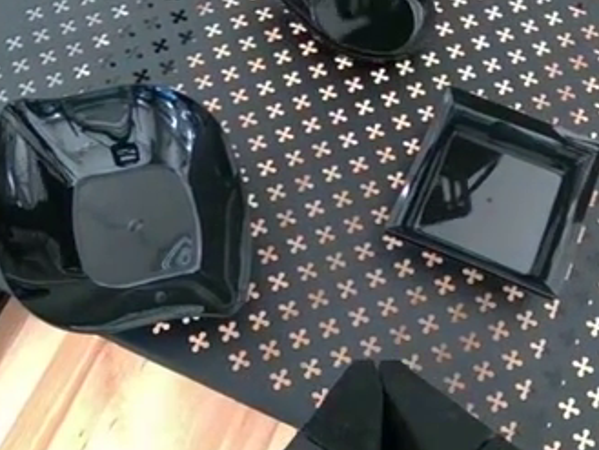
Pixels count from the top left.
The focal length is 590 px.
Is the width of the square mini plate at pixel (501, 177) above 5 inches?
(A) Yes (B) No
B
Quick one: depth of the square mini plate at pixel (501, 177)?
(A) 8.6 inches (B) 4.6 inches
A
